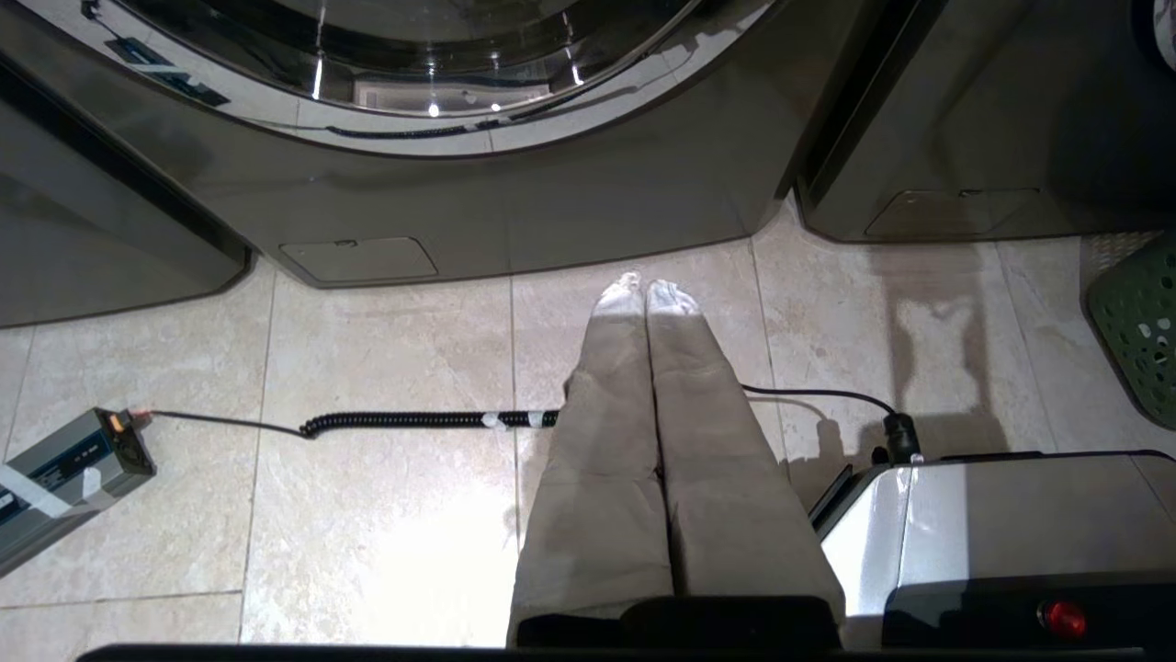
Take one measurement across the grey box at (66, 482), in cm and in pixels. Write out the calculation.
Real span ≈ 11.4 cm
Opposite edges: (39, 440), (89, 518)
Span in the image = √((89 − 39)² + (518 − 440)²) = 93 px
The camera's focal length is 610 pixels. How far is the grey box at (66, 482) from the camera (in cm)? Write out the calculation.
Distance = focal length × real span / span in the image = 610 × 11.4 / 93 = 74.8 cm
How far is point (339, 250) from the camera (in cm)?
71.3
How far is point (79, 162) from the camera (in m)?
0.573
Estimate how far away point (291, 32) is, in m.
0.426
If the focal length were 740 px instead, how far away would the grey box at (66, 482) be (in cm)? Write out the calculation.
Distance = focal length × real span / span in the image = 740 × 11.4 / 93 = 90.7 cm
